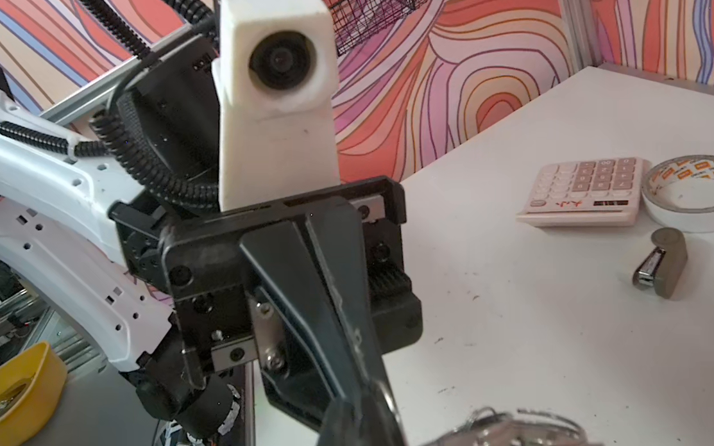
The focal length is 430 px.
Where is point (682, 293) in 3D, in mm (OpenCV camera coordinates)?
(297, 57, 409)

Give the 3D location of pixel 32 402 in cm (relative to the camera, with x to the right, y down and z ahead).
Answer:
(-50.4, 25.7, 68.8)

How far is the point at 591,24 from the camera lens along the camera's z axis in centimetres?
74.5

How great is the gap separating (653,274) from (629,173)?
14.8cm

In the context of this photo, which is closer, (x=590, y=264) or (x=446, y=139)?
(x=590, y=264)

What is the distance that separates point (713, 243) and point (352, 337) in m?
0.461

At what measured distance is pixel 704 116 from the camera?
550mm

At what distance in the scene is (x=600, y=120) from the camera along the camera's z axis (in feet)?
2.089

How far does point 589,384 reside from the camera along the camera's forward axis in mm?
390

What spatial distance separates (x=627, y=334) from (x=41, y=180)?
489mm

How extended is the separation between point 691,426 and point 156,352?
18.28 inches

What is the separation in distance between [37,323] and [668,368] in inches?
47.93

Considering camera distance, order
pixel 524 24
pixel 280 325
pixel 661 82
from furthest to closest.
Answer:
pixel 524 24 → pixel 661 82 → pixel 280 325

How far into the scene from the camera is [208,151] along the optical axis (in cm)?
21.5

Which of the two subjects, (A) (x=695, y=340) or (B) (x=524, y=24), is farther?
(B) (x=524, y=24)

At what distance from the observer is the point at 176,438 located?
559mm

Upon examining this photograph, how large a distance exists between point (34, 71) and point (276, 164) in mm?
647

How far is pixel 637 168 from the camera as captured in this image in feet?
1.674

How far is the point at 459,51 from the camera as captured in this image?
2.432ft

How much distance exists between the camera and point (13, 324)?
1.098 metres

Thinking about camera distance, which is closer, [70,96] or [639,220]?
[639,220]

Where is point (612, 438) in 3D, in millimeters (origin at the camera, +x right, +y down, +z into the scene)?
(197, 153, 355)

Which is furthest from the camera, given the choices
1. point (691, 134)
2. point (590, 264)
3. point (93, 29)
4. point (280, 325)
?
point (93, 29)
